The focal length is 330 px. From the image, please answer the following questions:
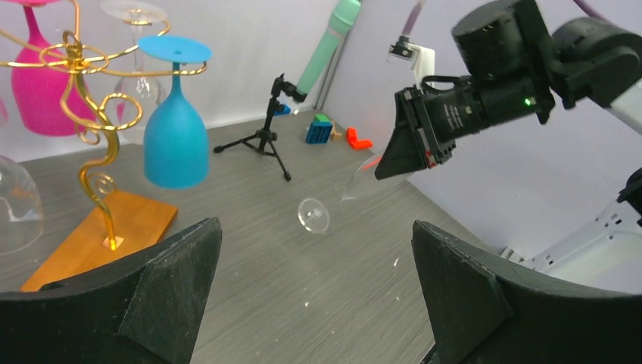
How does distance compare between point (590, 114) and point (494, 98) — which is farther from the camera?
point (590, 114)

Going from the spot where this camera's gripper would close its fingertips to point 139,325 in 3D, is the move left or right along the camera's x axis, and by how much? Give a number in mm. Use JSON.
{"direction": "left", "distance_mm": 43}

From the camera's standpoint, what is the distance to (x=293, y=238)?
2.167ft

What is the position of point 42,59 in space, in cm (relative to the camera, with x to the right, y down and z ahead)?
(-26.6, -11.7, 30.9)

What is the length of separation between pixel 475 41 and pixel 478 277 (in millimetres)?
286

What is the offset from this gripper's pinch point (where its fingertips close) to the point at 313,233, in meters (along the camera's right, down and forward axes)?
(-0.012, 0.088, 0.535)

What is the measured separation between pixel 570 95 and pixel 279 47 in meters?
0.725

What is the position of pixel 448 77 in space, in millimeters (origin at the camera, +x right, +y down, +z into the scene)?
(149, -123, 381)

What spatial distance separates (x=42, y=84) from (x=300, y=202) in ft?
1.576

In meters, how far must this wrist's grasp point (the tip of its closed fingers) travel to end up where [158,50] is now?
0.296

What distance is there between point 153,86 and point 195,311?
41.6cm

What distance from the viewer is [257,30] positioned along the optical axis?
2.605 ft

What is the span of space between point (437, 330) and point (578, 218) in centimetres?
79.9

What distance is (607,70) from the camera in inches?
11.18

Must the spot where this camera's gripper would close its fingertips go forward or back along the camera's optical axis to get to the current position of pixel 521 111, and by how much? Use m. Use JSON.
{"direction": "forward", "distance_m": 0.184}

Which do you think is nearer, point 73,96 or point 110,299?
point 110,299

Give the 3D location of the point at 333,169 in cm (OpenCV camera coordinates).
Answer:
(3.3, -3.6, 88.0)

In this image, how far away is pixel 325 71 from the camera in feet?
3.502

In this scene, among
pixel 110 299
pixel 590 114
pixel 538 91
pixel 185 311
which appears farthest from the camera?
pixel 590 114

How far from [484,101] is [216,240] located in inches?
12.45

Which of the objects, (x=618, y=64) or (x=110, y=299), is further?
(x=618, y=64)

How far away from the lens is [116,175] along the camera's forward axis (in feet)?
2.094

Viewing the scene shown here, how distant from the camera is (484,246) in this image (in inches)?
33.19

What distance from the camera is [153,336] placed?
0.089 meters

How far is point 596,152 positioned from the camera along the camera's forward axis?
0.661 meters

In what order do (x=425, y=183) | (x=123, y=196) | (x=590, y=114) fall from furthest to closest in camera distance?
(x=425, y=183), (x=590, y=114), (x=123, y=196)

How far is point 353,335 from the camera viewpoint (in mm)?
543
